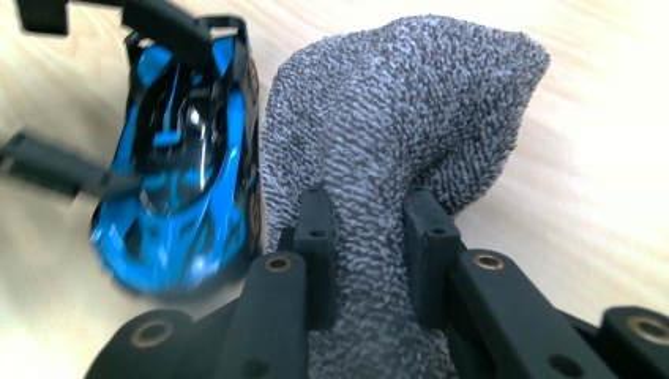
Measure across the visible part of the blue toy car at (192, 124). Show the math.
Actual size: about 12.1 cm
Edge pixels: (94, 244), (250, 55)
Apparent size = sqrt((250 - 94)^2 + (244 - 55)^2) = 245 px
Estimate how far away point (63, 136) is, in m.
0.201
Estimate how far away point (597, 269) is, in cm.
14.3
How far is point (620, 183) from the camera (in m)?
0.161
